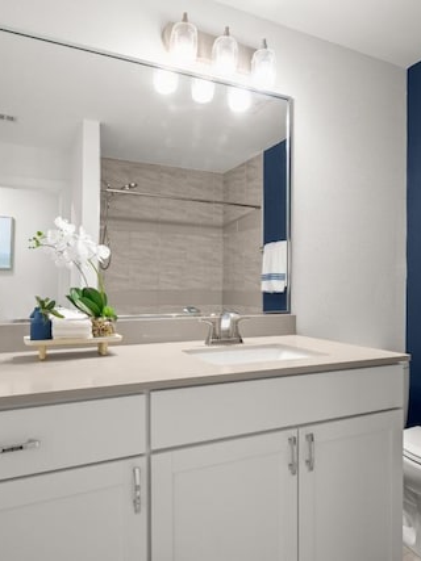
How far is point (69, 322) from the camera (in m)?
1.235
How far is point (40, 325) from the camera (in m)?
1.230
